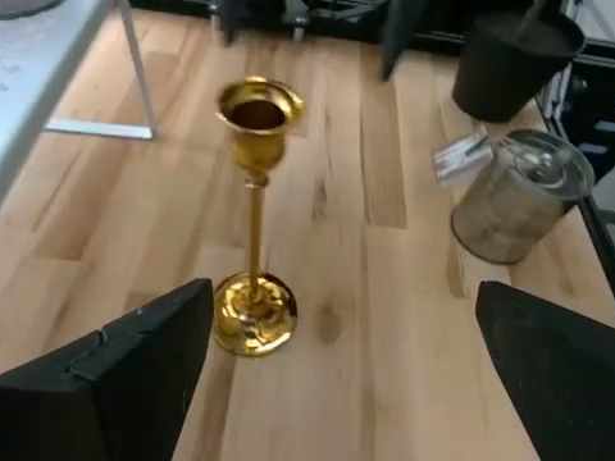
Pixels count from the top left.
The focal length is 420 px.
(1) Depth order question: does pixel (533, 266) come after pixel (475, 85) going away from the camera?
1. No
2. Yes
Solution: 1.
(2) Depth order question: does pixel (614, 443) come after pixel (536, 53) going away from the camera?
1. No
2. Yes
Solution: 1.
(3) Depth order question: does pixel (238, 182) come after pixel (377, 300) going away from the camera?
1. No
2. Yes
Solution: 2.
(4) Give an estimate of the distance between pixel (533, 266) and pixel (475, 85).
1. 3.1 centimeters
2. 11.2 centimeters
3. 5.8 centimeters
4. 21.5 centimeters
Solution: 4.
